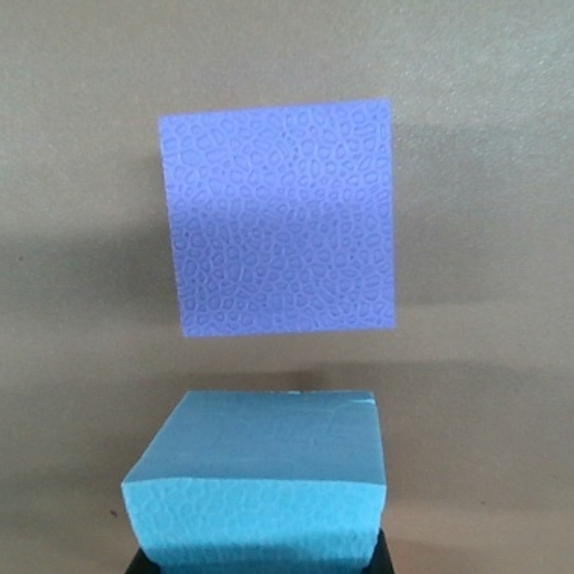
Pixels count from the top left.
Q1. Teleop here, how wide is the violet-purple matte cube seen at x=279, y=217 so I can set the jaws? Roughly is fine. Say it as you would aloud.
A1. Six centimetres.

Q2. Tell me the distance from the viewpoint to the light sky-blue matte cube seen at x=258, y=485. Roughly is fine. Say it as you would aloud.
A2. Thirteen centimetres.

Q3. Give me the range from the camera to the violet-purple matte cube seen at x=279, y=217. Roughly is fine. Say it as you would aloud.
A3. Fifteen centimetres.

